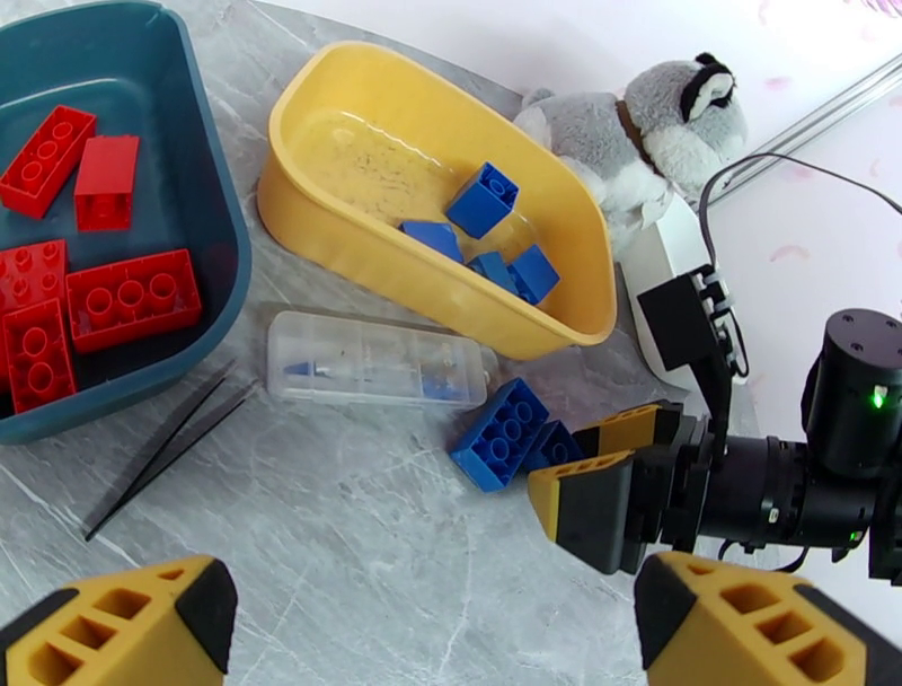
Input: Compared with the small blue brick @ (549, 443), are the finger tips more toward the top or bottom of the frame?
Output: The finger tips are nearer the bottom of the frame than the small blue brick @ (549, 443).
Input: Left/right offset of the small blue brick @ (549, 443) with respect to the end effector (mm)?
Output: Just about 68 millimetres to the right.
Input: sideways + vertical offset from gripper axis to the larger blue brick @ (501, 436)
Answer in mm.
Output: Move 34 millimetres to the right and 79 millimetres down.
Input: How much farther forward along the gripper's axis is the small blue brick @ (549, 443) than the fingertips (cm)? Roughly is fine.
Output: Something like 17 centimetres.
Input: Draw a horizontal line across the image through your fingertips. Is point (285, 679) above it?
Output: No.
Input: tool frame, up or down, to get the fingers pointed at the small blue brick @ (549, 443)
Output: To aim directly at the small blue brick @ (549, 443), the end effector must shift, in its own frame, down.
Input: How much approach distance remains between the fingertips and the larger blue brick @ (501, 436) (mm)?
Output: 156 millimetres from the fingertips.
